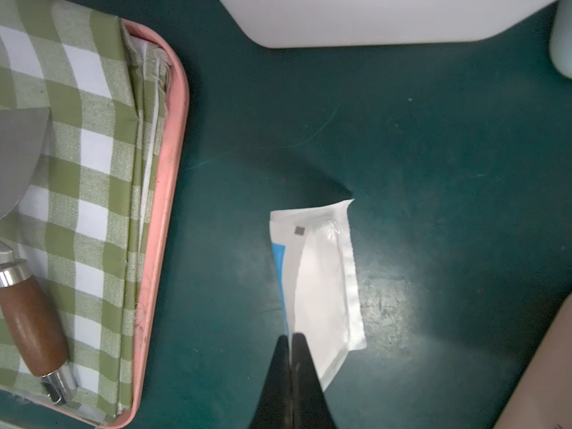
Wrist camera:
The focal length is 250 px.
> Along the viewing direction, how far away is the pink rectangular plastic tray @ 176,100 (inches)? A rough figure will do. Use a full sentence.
The z-distance from the camera to the pink rectangular plastic tray @ 176,100 is 6 in.
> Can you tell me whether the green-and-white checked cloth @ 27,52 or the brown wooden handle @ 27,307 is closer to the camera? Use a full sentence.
Out of the green-and-white checked cloth @ 27,52 and the brown wooden handle @ 27,307, closest to the camera is the green-and-white checked cloth.
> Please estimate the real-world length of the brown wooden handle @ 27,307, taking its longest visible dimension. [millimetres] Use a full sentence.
Along its longest axis, the brown wooden handle @ 27,307 measures 75 mm.
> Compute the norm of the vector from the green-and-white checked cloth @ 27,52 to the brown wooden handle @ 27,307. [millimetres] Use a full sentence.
The actual distance between the green-and-white checked cloth @ 27,52 and the brown wooden handle @ 27,307 is close to 166 mm.
